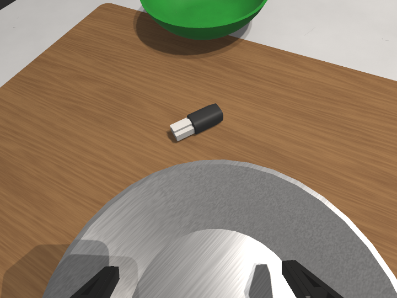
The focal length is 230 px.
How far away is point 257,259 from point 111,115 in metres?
0.153

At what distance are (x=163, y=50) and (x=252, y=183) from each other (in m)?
0.166

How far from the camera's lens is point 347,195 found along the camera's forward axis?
0.491 feet

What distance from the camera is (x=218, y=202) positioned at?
0.463ft

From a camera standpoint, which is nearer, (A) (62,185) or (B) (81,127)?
(A) (62,185)

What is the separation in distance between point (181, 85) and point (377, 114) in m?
0.159

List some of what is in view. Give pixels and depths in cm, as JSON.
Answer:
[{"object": "bowl", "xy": [202, 16], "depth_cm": 24.8}, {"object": "plug", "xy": [197, 121], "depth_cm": 16.9}]

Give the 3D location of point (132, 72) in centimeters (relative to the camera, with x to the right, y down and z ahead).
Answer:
(-6.2, -7.3, 21.7)

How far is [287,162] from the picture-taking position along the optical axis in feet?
0.537

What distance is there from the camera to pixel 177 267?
131 millimetres

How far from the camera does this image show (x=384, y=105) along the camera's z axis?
18.3cm

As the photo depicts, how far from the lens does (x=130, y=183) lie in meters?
0.162

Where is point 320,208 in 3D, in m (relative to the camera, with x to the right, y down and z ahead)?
(0.066, 0.032, 0.125)

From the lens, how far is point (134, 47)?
0.235 m

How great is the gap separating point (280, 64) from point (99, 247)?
0.667 ft

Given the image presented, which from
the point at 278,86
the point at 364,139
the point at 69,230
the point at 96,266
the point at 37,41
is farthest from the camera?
the point at 37,41

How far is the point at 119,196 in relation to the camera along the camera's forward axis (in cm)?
13.2

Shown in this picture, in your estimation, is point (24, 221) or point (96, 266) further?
point (24, 221)
